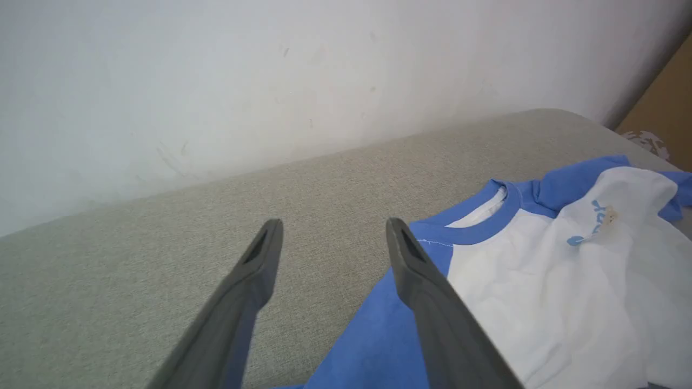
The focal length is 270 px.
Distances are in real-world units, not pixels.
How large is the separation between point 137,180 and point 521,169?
62.2cm

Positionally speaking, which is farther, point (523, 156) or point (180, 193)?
point (523, 156)

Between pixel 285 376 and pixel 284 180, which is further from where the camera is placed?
pixel 284 180

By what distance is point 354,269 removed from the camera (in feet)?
0.866

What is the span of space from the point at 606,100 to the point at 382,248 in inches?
37.79

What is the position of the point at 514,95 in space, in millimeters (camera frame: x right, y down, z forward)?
(401, -214, 615)

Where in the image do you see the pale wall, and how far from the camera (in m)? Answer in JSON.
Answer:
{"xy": [217, 81], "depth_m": 0.394}

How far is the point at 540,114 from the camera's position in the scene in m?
0.529

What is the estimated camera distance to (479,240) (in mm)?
263

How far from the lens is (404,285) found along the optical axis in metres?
0.079

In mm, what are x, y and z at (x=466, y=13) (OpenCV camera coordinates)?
(209, -296, 444)

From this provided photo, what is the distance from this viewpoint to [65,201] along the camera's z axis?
16.96 inches

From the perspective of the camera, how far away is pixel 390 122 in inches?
21.66

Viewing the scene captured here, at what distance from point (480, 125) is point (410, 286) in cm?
49.3

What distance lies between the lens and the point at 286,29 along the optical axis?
0.378 metres

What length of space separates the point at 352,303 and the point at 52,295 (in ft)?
0.992

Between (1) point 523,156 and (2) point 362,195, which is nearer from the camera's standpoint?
(2) point 362,195

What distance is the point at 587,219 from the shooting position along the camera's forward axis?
0.812 feet
